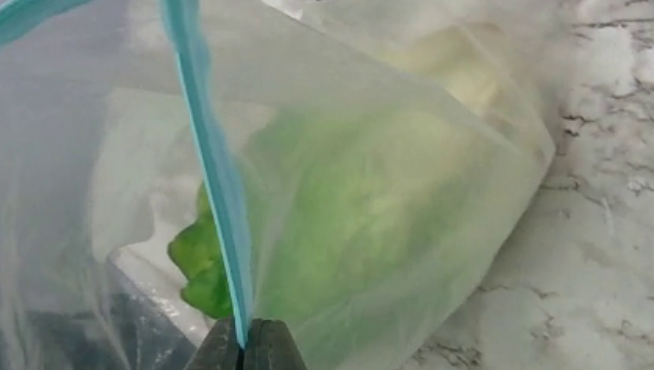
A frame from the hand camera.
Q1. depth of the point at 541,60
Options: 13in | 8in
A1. 13in

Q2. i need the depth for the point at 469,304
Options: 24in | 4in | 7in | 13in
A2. 13in

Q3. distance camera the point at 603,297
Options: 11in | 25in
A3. 11in

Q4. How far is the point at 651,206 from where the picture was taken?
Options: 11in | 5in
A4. 11in

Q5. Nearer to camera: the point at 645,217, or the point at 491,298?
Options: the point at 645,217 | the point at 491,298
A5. the point at 645,217

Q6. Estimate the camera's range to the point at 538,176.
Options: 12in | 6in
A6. 12in

